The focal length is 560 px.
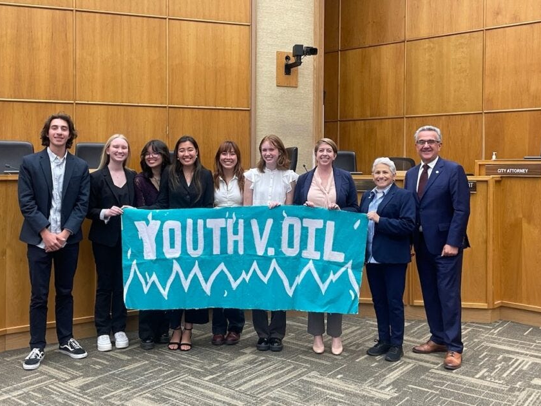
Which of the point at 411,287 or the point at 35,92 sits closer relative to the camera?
the point at 411,287

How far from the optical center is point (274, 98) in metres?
6.43

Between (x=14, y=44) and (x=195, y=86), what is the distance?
6.16ft

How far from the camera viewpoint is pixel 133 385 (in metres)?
2.84

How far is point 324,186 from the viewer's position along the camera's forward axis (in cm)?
342

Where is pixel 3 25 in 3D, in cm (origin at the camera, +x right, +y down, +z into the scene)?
(-264, -176, 544)

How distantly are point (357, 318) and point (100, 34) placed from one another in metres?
3.92

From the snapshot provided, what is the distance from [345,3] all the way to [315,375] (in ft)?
23.1

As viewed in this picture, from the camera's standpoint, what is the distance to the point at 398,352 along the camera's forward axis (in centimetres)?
332

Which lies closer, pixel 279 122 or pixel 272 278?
pixel 272 278

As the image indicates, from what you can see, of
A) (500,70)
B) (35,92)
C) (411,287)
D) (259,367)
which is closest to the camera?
(259,367)

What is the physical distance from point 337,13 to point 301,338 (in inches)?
254

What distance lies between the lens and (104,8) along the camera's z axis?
5.82 m

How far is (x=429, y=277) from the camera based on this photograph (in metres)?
3.37

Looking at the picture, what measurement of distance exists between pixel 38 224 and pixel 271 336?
154cm

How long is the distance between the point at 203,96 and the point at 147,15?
3.43 ft

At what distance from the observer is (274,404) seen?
261 centimetres

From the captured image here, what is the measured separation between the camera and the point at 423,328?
160 inches

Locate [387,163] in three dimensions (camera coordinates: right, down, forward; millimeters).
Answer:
(690, -234, 3306)

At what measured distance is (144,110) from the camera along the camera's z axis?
238 inches

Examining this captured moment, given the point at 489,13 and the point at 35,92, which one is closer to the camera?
the point at 35,92

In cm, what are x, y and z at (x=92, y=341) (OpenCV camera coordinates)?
(-118, 92, 364)

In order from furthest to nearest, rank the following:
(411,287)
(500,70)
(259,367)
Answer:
(500,70)
(411,287)
(259,367)
